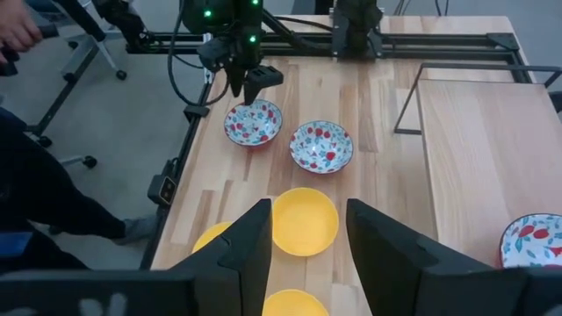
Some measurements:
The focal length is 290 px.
Could you estimate how far pixel (x=226, y=249) is from the camera?
1: 0.03 m
2: 0.01 m
3: 0.02 m
4: 0.07 m
Answer: 4
How far off is pixel (x=57, y=81) from whoever took this picture?
1: 2.04 m
2: 3.24 m
3: 1.28 m
4: 0.81 m
Answer: 1
How far apart, point to point, are pixel (x=226, y=249) and pixel (x=448, y=118)?
1: 0.80 m
2: 0.47 m
Answer: 2
Estimate the camera's range to pixel (x=448, y=118).
1: 0.29 m
2: 0.19 m
3: 0.12 m
4: 0.44 m
Answer: 4
In terms of distance from the camera, does pixel (x=353, y=15) exceed pixel (x=156, y=101)?
1: No
2: Yes
Answer: 1
Kindly provide the distance between pixel (x=57, y=81) and pixel (x=353, y=15).
1: 2.27 m
2: 6.32 m
3: 3.79 m
Answer: 1
What's the camera's distance to pixel (x=115, y=161)?
1: 2.84 m
2: 1.66 m
Answer: 2
